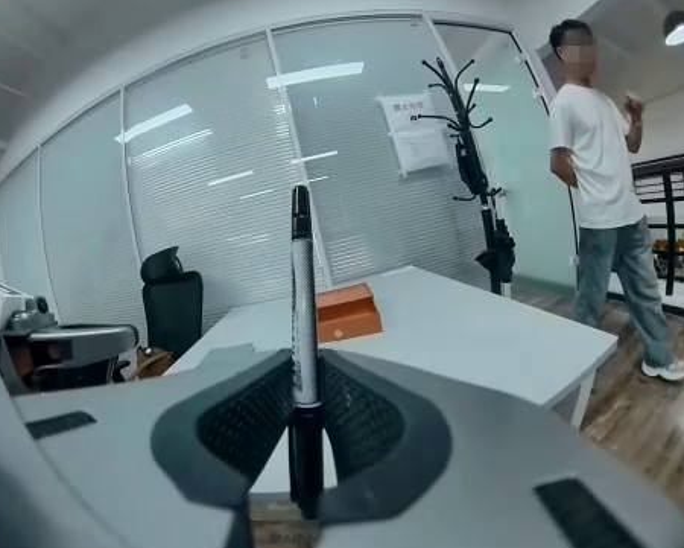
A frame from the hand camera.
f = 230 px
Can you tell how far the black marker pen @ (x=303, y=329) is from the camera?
Along the camera's viewing axis, the black marker pen @ (x=303, y=329) is 0.104 meters out.
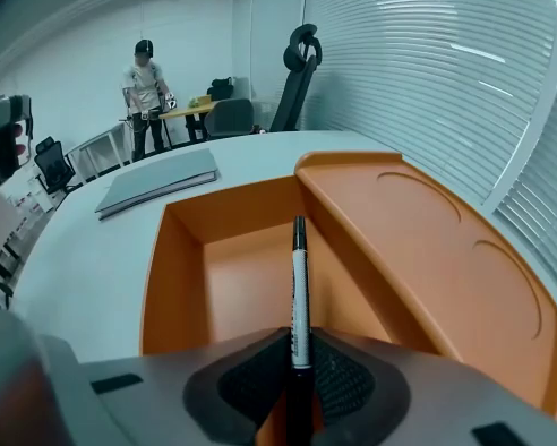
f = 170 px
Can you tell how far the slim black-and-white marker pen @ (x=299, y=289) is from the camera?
Along the camera's viewing axis, the slim black-and-white marker pen @ (x=299, y=289) is 0.101 meters out.
